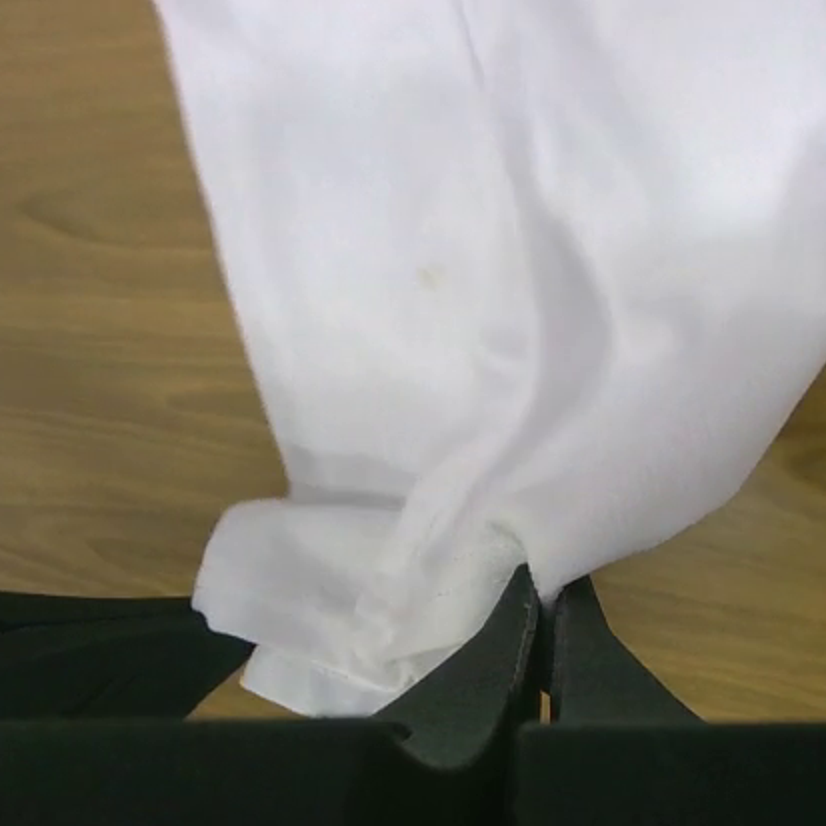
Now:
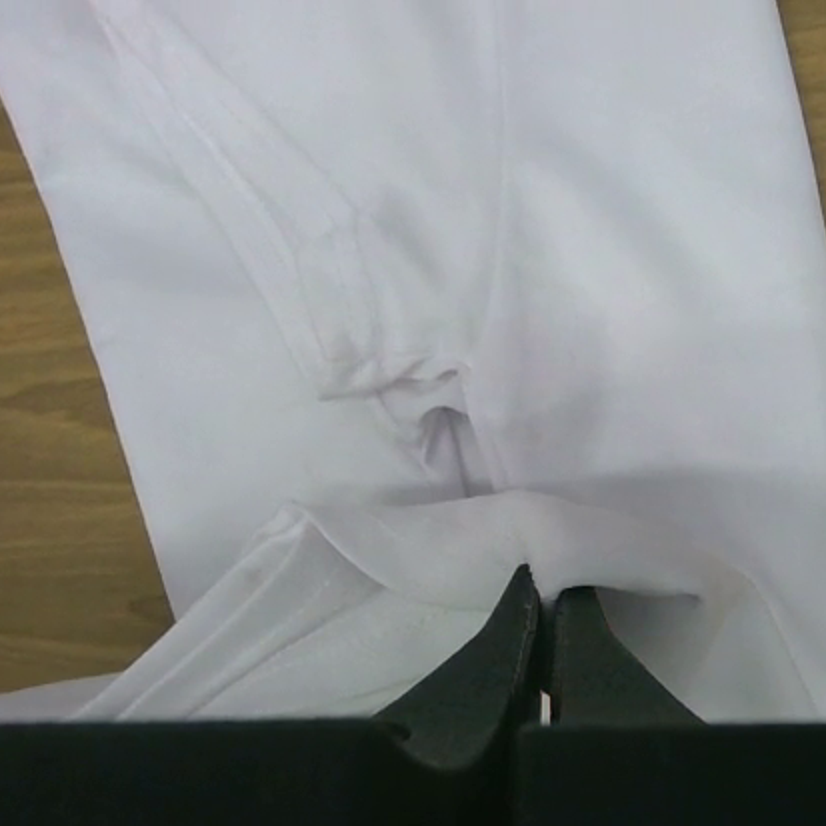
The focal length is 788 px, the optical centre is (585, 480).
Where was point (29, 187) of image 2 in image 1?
out of view
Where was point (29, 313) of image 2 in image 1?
out of view
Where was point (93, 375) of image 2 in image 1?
out of view
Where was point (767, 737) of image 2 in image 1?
on the gripper
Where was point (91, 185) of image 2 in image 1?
out of view
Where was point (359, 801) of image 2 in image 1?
on the gripper
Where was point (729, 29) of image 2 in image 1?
out of view
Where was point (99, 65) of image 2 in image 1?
out of view
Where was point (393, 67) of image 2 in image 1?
out of view
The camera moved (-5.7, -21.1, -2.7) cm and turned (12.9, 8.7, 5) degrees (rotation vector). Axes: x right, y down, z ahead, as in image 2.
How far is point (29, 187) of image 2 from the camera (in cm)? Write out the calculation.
Same point in image 1: out of view, so can't triangulate
Estimated depth ~ 26.5 cm
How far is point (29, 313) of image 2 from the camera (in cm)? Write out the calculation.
Same point in image 1: out of view, so can't triangulate
Estimated depth ~ 27.0 cm
